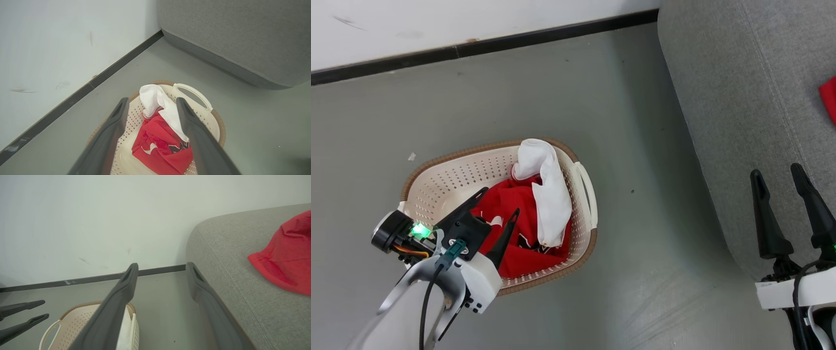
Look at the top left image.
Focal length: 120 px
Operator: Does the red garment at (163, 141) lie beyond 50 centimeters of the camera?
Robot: no
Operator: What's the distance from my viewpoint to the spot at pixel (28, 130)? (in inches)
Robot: ~16.0 inches
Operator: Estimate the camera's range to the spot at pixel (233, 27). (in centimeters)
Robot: ~33.7 centimeters
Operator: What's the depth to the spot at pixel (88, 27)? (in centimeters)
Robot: ~37.9 centimeters
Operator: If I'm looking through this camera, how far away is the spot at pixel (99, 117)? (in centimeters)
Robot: ~46.4 centimeters
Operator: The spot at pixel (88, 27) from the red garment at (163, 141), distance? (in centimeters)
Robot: ~42.9 centimeters
